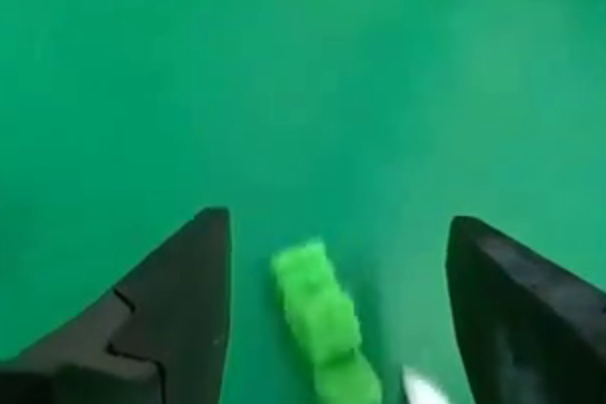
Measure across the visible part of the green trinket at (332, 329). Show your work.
Physical span: about 1.5 cm
Edges: (294, 344), (358, 320)
Span in pixels = sqrt((358 - 294)^2 + (344 - 320)^2) = 68 px
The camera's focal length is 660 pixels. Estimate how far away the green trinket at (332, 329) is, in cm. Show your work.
Distance from the camera = focal length * physical span / span in pixels = 660 * 1.5 / 68 = 14.6 cm
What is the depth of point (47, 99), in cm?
16.0
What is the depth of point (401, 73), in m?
0.171
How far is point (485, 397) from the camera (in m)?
0.092
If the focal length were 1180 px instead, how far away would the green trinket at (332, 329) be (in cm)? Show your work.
Distance from the camera = focal length * physical span / span in pixels = 1180 * 1.5 / 68 = 26.0 cm
